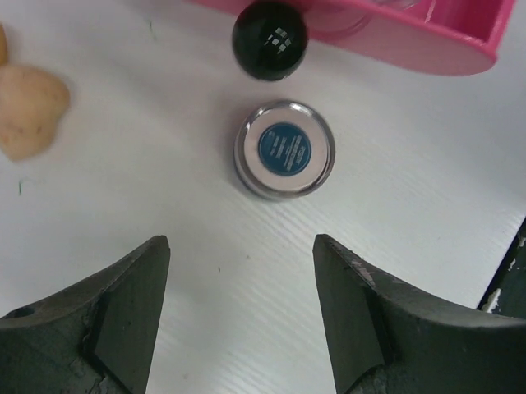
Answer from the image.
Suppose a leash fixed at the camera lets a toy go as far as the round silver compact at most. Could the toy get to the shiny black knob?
yes
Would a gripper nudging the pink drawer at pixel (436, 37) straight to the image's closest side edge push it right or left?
right
